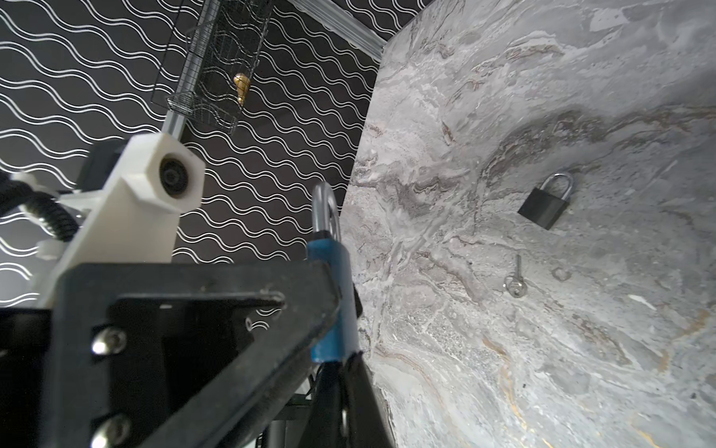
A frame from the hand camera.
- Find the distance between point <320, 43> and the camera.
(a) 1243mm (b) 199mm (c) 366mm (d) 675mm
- d
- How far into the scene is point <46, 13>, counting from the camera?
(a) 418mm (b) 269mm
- a
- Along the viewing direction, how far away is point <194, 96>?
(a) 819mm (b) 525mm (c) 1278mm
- b
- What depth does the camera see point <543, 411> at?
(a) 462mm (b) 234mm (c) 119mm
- b
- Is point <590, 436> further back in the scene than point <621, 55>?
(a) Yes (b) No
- b
